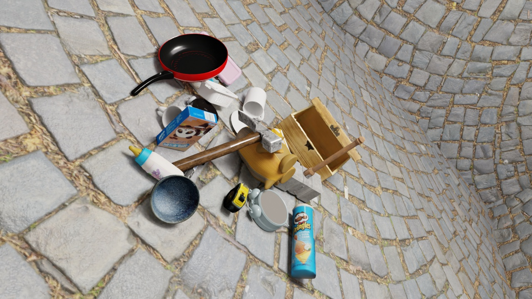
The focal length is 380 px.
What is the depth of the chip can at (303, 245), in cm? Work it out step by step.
Edges: (303, 203), (303, 278)
Physical size across the view ≈ 22.6 cm
Size in the image = 278 - 203 = 75 px
Depth = focal length · physical size / size in the image = 380 · 22.6 / 75 = 114.5 cm
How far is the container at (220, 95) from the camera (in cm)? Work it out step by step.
Edges: (200, 85), (231, 102)
Physical size across the view ≈ 11.4 cm
Size in the image = √((231 - 200)² + (102 - 85)²) = 35 px
Depth = focal length · physical size / size in the image = 380 · 11.4 / 35 = 123.8 cm
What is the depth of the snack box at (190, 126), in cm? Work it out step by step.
Edges: (165, 147), (207, 111)
Physical size across the view ≈ 14.2 cm
Size in the image = √((207 - 165)² + (147 - 111)²) = 55 px
Depth = focal length · physical size / size in the image = 380 · 14.2 / 55 = 98.1 cm
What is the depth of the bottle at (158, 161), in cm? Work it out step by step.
Edges: (129, 146), (183, 175)
Physical size across the view ≈ 14.9 cm
Size in the image = √((183 - 129)² + (175 - 146)²) = 61 px
Depth = focal length · physical size / size in the image = 380 · 14.9 / 61 = 92.8 cm
